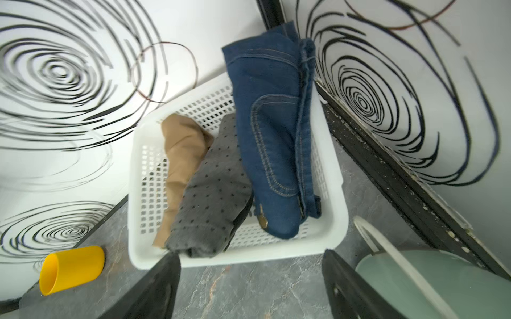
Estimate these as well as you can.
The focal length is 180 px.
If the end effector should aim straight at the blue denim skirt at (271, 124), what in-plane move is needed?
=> right: 2.3 centimeters, then up: 2.5 centimeters
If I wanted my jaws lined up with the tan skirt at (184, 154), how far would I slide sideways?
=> left: 13.1 centimeters
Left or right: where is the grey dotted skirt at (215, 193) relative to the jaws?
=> left
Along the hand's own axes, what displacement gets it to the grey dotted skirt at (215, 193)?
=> left: 5.2 centimeters, then down: 6.9 centimeters, then forward: 14.8 centimeters
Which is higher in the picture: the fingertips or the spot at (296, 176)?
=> the spot at (296, 176)
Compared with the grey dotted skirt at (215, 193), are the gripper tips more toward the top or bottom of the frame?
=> bottom
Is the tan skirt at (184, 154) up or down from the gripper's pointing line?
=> down
